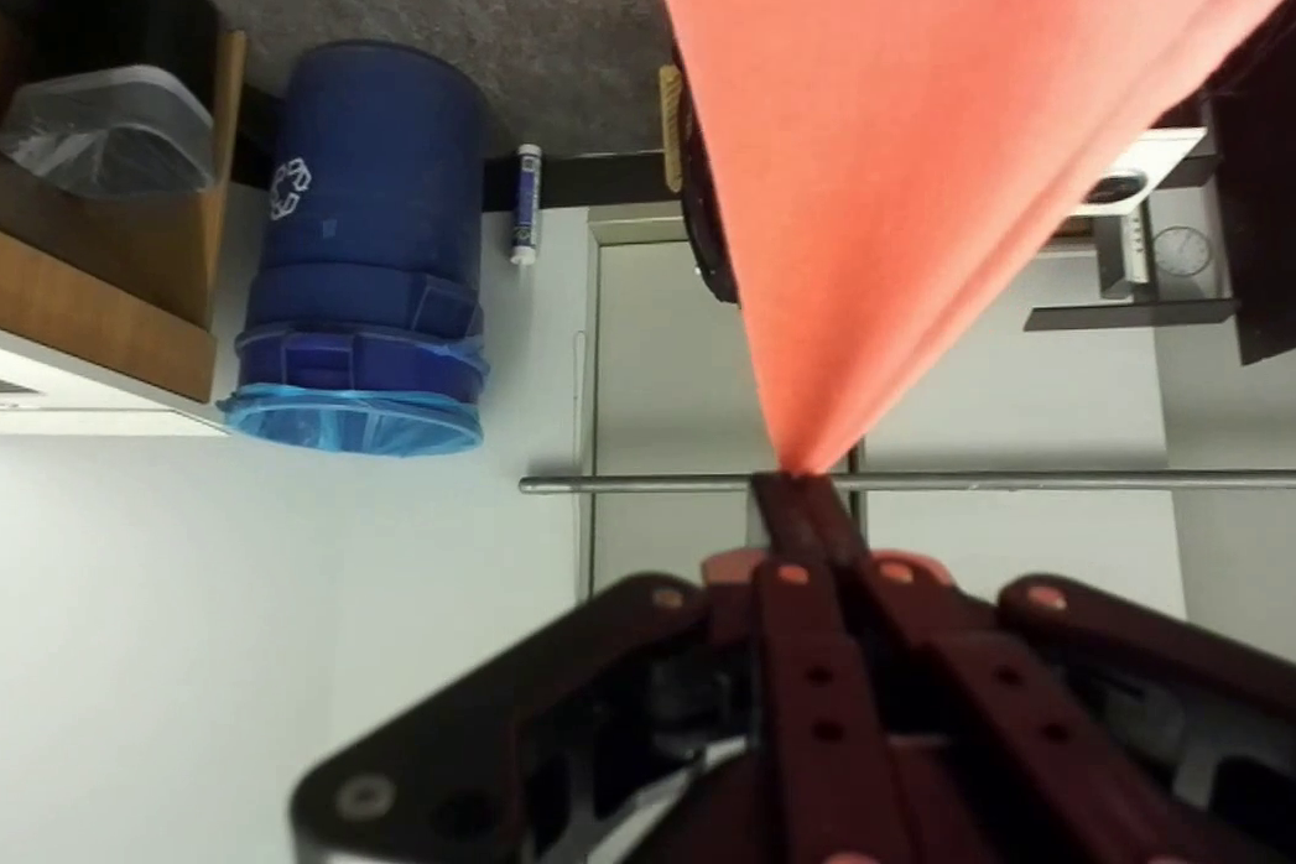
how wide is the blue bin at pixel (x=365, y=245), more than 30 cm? yes
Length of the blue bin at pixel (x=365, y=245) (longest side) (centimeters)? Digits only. 103.1
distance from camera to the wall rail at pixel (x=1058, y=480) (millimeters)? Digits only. 2187
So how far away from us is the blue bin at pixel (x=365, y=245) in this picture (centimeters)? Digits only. 214.7
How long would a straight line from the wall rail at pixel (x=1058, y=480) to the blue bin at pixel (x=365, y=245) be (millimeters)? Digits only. 1750
